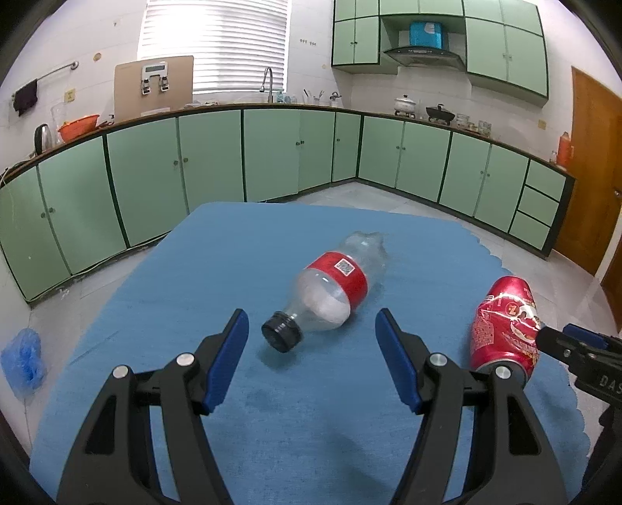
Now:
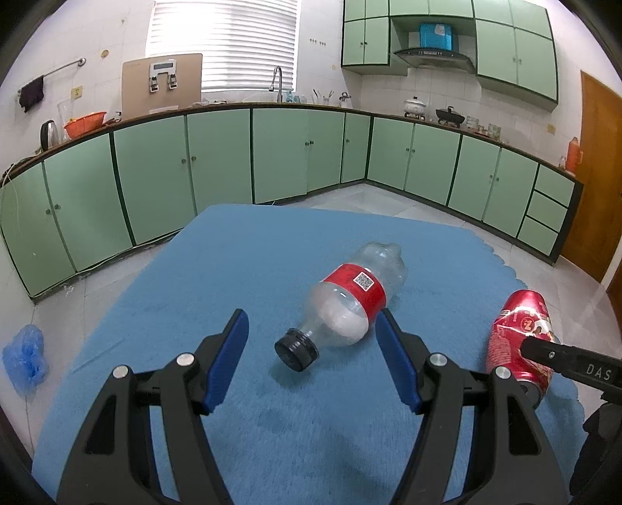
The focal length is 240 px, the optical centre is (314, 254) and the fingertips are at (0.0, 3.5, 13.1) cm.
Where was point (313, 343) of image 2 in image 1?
[297, 325]
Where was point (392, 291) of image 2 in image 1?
[374, 278]
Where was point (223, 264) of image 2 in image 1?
[215, 259]
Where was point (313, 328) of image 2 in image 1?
[297, 311]
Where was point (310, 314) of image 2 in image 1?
[294, 298]
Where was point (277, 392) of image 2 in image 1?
[264, 373]
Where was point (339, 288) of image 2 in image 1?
[321, 273]
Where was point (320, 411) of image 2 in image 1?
[306, 392]
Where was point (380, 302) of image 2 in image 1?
[361, 288]
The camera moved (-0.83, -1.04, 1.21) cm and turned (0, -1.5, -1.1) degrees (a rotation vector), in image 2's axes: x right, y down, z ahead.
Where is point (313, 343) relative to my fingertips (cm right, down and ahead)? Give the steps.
Match in image 1: (297, 325)
Lens distortion: too large to triangulate
Estimated depth ≈ 16.3 cm
Right of the camera ≈ -0.1 cm
Down from the camera ≈ 6.4 cm
Offset = (right, down, depth) - fingertips = (-0.1, 6.4, 16.3) - (0.0, 3.5, 13.1) = (-0.1, 2.9, 3.2) cm
Is that point where the fingertips would close? no
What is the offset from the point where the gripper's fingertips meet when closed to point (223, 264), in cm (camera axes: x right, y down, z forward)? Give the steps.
Match in image 1: (215, 259)
Lens distortion: small
Corrected for the turn = (215, 259) rotated by (0, 1.5, 1.1) degrees = (222, 257)
Disparity in y = 257 - 264 = -7 px, too small to triangulate
Estimated depth ≈ 29.6 cm
Right of the camera ≈ -11.8 cm
Down from the camera ≈ 1.3 cm
Offset = (right, down, depth) - fingertips = (-11.8, 1.3, 29.6) - (0.0, 3.5, 13.1) = (-11.8, -2.2, 16.5) cm
Is that point where the fingertips would close? no
